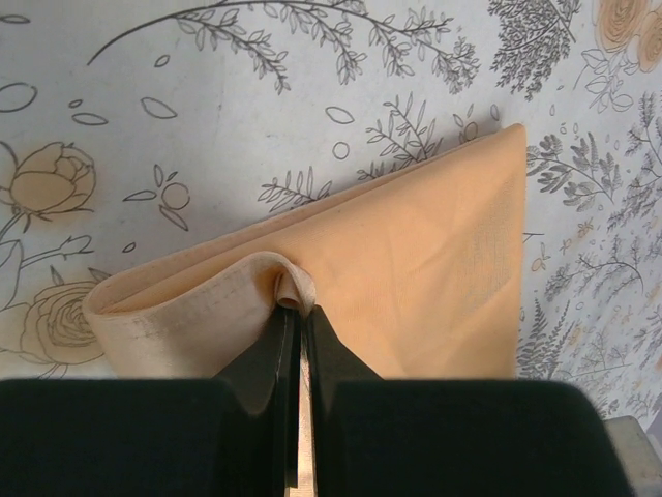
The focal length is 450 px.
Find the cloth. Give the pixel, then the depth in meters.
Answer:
(407,269), 0.180 meters

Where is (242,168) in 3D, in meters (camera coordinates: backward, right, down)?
(-0.128, -0.026, -0.023)

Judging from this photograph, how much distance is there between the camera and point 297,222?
0.143 meters

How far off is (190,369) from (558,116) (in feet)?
0.624

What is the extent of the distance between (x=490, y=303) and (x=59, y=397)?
21.8 centimetres

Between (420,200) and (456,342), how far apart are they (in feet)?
0.296

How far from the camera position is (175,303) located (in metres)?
0.118

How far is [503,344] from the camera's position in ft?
0.809

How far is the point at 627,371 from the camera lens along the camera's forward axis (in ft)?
1.403

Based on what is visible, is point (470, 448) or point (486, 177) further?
point (486, 177)

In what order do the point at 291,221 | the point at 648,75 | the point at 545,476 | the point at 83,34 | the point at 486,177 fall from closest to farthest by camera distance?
1. the point at 545,476
2. the point at 83,34
3. the point at 291,221
4. the point at 486,177
5. the point at 648,75

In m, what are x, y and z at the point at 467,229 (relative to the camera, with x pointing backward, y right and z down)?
(-0.191, 0.057, -0.008)

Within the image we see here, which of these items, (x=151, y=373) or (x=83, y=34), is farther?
(x=151, y=373)

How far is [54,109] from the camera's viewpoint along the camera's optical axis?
0.097 metres

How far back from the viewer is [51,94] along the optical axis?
0.312ft

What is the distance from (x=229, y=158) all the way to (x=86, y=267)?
4.8 cm

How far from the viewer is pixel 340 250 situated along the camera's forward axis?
155 millimetres

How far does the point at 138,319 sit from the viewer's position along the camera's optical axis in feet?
0.377
